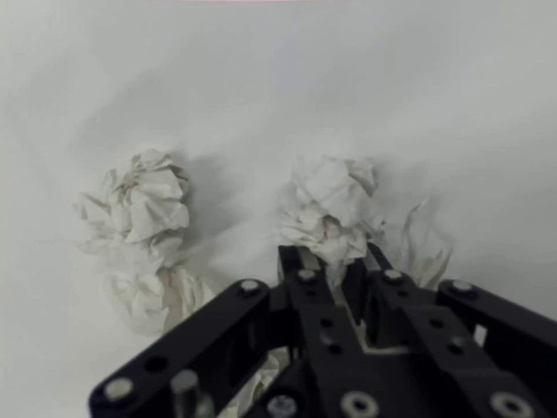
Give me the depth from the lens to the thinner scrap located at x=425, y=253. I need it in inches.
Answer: About 7.3 inches
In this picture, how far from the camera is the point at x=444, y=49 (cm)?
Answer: About 15.1 centimetres
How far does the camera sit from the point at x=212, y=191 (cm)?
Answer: About 16.9 centimetres
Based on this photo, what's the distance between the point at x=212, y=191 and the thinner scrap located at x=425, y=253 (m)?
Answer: About 0.100 metres
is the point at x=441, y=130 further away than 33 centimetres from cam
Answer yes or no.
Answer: No
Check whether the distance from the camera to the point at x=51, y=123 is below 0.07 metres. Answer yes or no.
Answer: No
